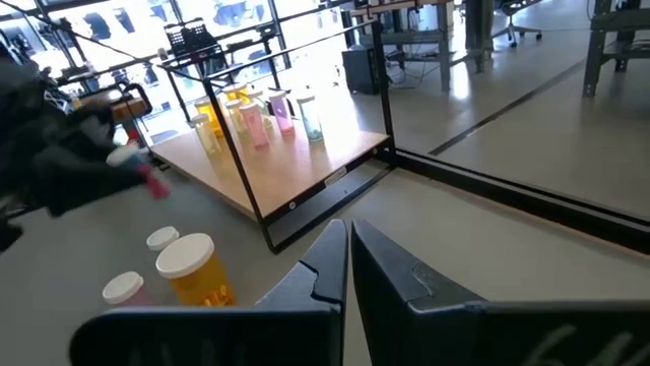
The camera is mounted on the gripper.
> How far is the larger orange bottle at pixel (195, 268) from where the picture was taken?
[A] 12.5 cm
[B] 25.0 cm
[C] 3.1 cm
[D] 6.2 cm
B
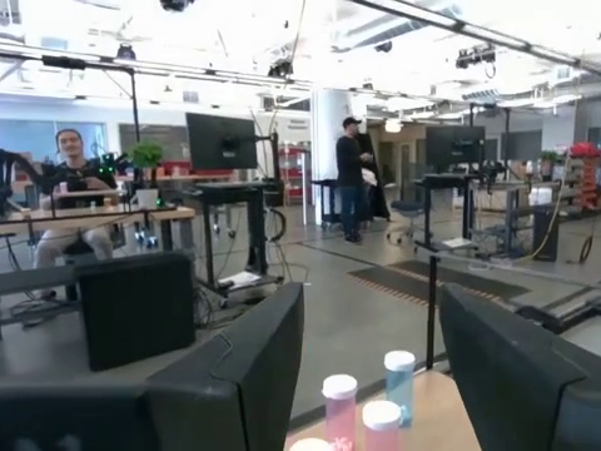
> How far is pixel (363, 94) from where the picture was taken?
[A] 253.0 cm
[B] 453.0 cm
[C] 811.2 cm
B
